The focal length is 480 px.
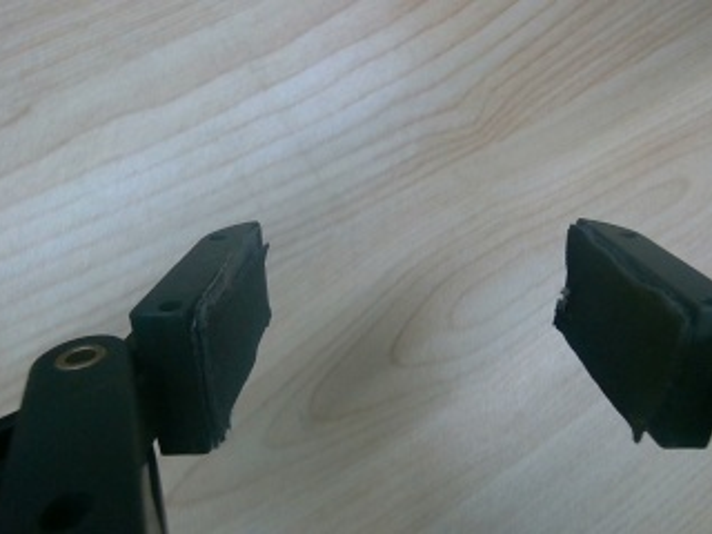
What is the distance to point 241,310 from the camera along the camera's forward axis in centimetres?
9.1

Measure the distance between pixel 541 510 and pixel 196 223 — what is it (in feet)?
0.459

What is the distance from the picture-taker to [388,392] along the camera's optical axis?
0.149m

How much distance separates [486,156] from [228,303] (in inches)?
4.53

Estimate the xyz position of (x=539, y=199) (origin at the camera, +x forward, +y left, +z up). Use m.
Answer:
(0.164, -0.064, 0.024)

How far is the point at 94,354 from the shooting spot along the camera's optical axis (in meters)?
0.075

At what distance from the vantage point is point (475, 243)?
0.160 metres

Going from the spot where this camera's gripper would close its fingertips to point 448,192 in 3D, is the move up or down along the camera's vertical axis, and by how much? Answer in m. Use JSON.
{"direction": "up", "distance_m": 0.021}

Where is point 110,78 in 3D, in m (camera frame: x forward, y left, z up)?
(0.165, 0.081, 0.062)

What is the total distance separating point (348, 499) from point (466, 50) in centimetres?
15.7

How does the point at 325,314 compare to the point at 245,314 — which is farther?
the point at 325,314

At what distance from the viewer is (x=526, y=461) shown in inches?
5.79

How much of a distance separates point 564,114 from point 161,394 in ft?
0.528

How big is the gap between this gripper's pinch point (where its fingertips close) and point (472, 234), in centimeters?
6.1

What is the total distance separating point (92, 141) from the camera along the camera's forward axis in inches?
6.30

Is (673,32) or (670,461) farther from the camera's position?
(673,32)

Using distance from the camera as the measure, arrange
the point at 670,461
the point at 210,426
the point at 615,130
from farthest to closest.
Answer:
1. the point at 615,130
2. the point at 670,461
3. the point at 210,426

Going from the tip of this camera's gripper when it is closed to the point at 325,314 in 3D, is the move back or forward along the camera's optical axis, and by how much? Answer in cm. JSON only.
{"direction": "forward", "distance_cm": 4.6}

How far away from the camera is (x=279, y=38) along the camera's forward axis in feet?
0.560

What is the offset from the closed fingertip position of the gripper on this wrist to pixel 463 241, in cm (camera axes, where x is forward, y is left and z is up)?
(5.3, -2.5, 0.4)

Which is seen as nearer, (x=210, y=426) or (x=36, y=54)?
(x=210, y=426)

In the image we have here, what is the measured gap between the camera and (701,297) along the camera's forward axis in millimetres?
70

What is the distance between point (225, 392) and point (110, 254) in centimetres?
9.3

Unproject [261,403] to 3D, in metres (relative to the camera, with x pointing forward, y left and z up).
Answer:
(0.147, 0.028, -0.041)

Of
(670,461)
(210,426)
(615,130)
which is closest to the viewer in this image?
(210,426)

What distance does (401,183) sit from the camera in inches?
6.41

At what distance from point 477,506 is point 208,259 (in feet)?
0.366
